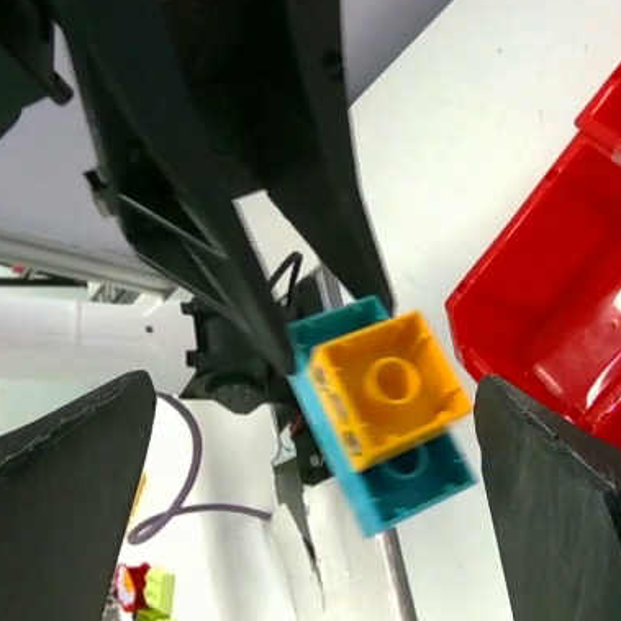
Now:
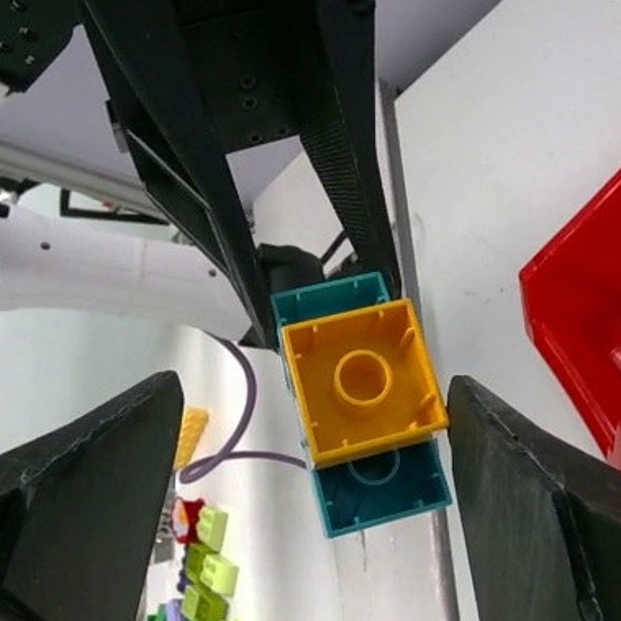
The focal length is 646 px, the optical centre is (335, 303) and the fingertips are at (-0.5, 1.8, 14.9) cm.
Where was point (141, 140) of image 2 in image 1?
[136, 201]
